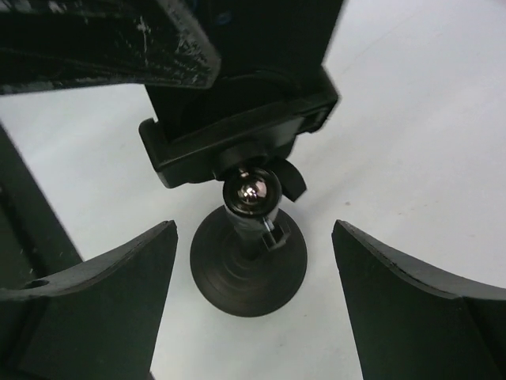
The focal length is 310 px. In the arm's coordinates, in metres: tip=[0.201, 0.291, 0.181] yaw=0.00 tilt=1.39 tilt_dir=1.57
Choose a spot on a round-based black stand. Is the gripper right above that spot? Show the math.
Round-based black stand: at (244, 281)
Going straight down, the gripper lands at: (254, 227)
Error right in the picture: about -0.011 m
Error up in the picture: about 0.010 m, after correcting for the viewing angle (in raw pixels, the point is below the landing spot)
Picture right, in the arm's axes = (cos(yaw), sin(yaw)) = (cos(0.00), sin(0.00)) = (1.000, 0.000)
Picture up, in the arm's axes = (-sin(yaw), cos(yaw)) = (0.000, 1.000)
Move = error right * picture right + error up * picture up = -0.011 * (1.000, 0.000) + 0.010 * (0.000, 1.000) = (-0.011, 0.010) m
Target = tip + move = (0.201, 0.291) + (-0.011, 0.010) = (0.190, 0.301) m
Distance to move = sqrt((-0.011)^2 + 0.010^2) = 0.015 m
Lined up (within 0.02 m)? 0.015 < 0.02, so yes
